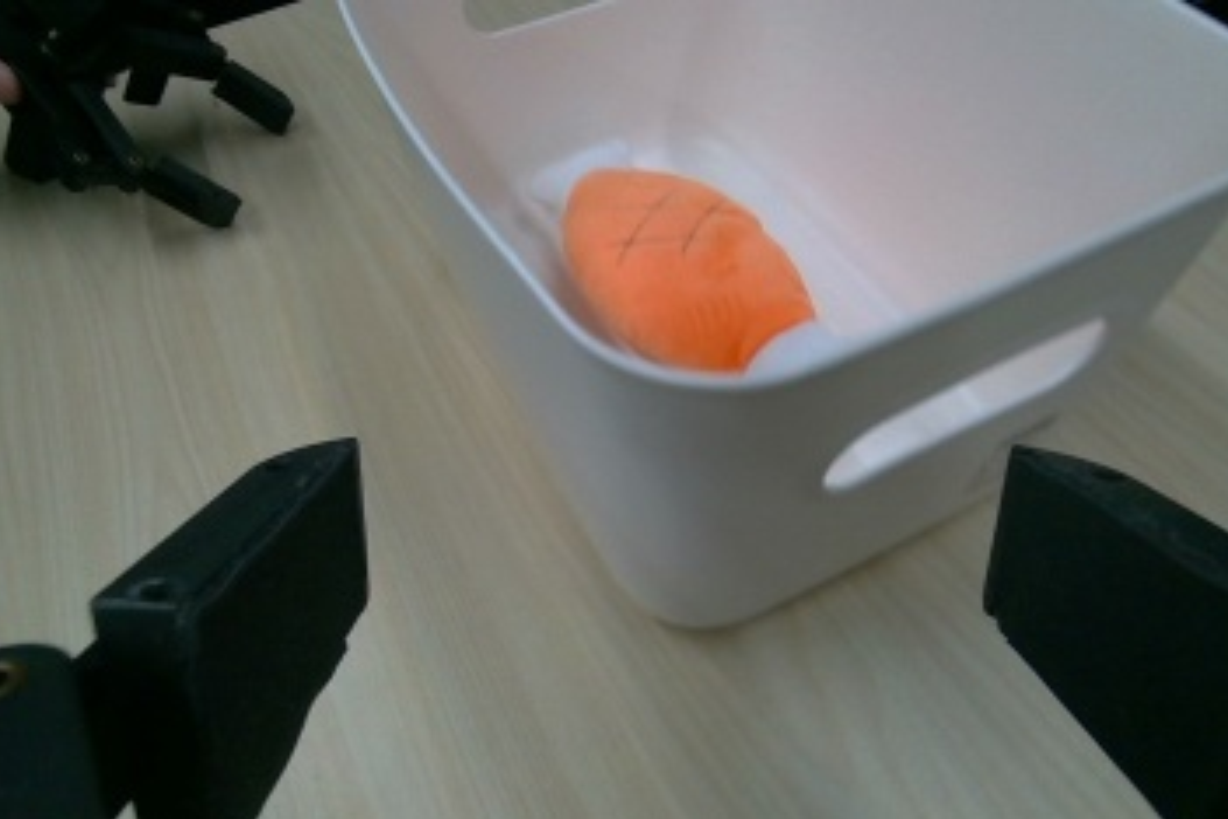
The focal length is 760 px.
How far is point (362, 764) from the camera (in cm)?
24.2
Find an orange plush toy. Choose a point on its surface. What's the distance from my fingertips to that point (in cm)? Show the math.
Where the fingertips would meet: at (660, 464), depth ≈ 11.2 cm
Orange plush toy: at (680, 271), depth ≈ 28.0 cm
Forward = object depth − fingertip depth = 28.0 − 11.2 = 16.8 cm
Right of the fingertips ≈ 2.1 cm
Down from the fingertips ≈ -6.1 cm
Distance = √(forward² + right² + down²) = √(16.8² + 2.1² + (-6.1)²) = 18.0 cm
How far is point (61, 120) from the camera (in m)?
0.344
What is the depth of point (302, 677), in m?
0.076
